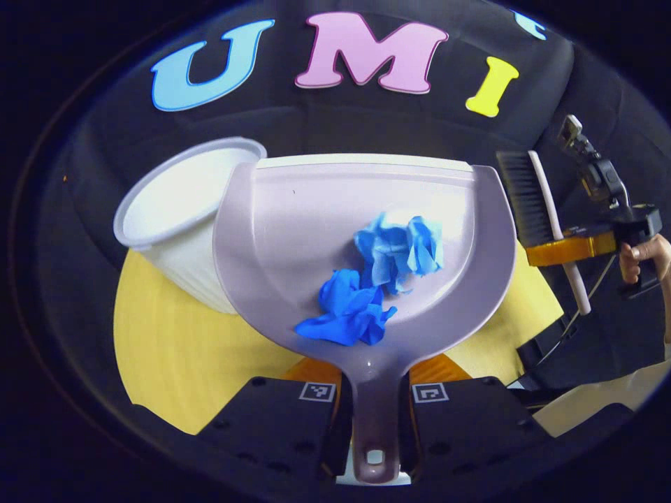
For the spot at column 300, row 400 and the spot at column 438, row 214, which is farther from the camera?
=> My answer is the spot at column 438, row 214.
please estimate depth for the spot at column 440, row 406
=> About 5.2 cm from the camera.
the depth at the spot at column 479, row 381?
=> Its depth is about 5.9 cm.
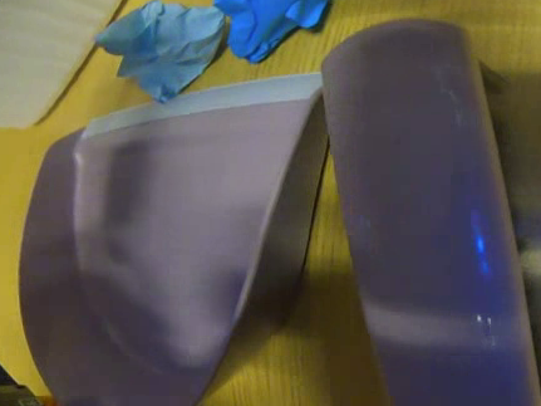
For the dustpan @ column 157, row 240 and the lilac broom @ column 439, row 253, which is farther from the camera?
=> My answer is the dustpan.
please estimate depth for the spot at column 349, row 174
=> About 8.7 cm from the camera.
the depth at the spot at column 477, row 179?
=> Its depth is about 7.3 cm.
